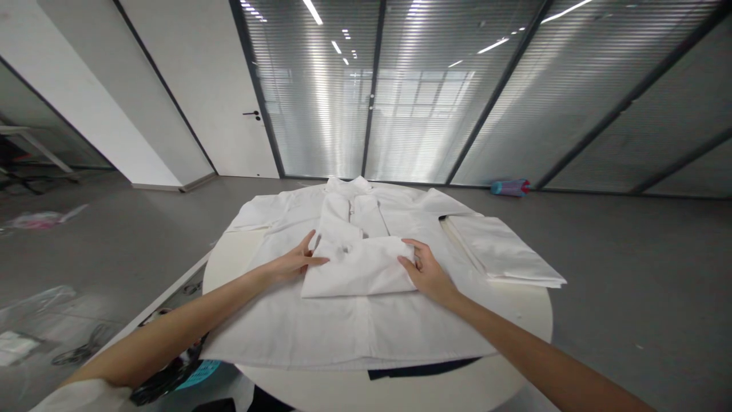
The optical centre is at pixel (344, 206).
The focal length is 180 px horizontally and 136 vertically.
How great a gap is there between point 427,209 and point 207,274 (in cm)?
64.5

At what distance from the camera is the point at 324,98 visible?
3.18 m

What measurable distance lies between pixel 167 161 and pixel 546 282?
3.04 metres

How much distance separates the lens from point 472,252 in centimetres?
43.1

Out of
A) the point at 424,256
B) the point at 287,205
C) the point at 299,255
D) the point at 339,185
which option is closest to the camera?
the point at 424,256

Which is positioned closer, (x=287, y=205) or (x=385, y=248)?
(x=385, y=248)

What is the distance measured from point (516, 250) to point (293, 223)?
578 millimetres

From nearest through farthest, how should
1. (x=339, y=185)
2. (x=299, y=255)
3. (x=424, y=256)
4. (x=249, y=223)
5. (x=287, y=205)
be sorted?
1. (x=424, y=256)
2. (x=299, y=255)
3. (x=249, y=223)
4. (x=287, y=205)
5. (x=339, y=185)

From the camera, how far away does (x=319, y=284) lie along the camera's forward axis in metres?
0.34

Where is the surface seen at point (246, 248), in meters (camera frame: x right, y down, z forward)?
(-0.253, 0.144, 0.466)

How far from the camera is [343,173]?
5.97 meters

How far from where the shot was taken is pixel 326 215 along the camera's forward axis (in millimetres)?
555

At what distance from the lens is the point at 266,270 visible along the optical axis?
332 millimetres

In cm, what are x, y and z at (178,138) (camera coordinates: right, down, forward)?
(-180.8, -97.7, 196.9)

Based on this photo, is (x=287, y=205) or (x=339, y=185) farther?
(x=339, y=185)

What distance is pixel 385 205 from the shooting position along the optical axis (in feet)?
2.07

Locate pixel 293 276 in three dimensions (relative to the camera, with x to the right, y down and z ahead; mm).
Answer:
(-104, 188, 365)

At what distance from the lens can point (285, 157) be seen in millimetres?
3220

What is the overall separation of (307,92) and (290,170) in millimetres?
1618

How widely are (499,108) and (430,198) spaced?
308.3 centimetres

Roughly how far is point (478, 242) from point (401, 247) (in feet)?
0.72

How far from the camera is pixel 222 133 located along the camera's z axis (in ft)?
6.80
